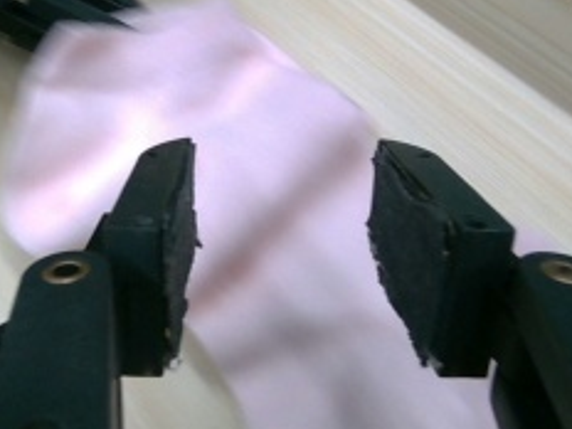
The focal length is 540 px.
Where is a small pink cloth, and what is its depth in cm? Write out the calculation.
Location: (178, 77)
Endpoints: (195, 331), (369, 127)
Span in pixels = √((369 − 195)² + (331 − 127)²) = 268 px
Actual span ≈ 8.2 cm
Distance from the camera = focal length × actual span ÷ span in pixels = 540 × 8.2 ÷ 268 = 16.5 cm
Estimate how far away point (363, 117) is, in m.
0.18
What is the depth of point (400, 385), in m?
0.13
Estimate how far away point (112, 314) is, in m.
0.06
